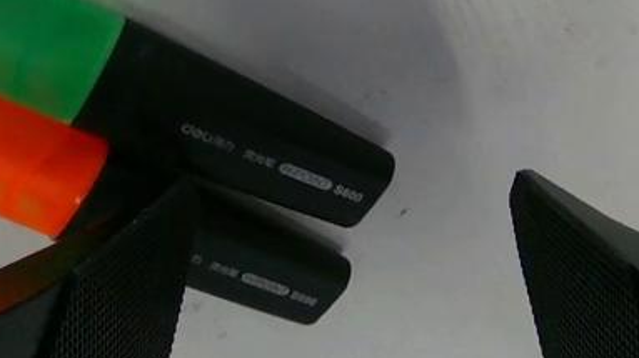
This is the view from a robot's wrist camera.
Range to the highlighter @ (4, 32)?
about 4.8 inches
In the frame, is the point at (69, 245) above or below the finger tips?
below
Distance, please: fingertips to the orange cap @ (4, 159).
about 2.9 inches
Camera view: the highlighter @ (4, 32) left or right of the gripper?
left
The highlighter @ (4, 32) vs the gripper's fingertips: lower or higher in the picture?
higher
